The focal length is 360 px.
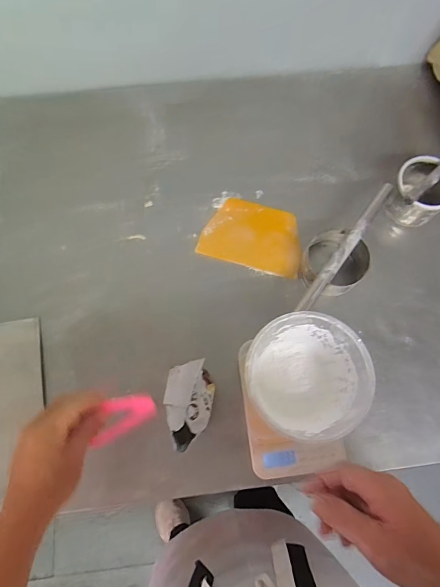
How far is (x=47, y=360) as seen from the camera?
0.628 m

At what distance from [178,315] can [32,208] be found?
37.2 cm

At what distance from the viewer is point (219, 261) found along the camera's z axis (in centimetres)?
69.4

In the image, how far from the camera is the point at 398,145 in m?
0.797

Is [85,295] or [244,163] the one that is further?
[244,163]

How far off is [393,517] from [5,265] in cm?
71.8

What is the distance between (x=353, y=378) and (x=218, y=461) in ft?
0.875

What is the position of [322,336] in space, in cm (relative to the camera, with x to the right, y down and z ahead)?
(15.7, 6.5, 55.1)

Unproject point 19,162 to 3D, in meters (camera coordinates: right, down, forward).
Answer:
(-0.423, -0.276, 0.763)

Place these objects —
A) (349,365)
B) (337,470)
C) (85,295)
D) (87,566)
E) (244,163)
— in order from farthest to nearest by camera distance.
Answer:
(87,566)
(244,163)
(85,295)
(349,365)
(337,470)

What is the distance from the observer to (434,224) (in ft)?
2.340

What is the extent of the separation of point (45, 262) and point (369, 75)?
0.829 metres

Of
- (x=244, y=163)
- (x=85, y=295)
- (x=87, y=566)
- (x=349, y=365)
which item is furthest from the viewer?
(x=87, y=566)

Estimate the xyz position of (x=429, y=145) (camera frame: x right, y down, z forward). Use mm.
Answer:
(451, -320, 780)

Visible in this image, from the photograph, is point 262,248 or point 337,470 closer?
point 337,470

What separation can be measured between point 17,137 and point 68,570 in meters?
1.376

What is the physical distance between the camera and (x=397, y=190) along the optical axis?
2.223 ft

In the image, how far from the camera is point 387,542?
0.311 metres

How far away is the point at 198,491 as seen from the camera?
585 mm

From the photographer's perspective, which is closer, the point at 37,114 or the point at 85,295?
the point at 85,295

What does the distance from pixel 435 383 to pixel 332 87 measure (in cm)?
67.1

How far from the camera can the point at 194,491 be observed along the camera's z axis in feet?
1.918

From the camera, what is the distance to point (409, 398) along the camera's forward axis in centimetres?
63.9
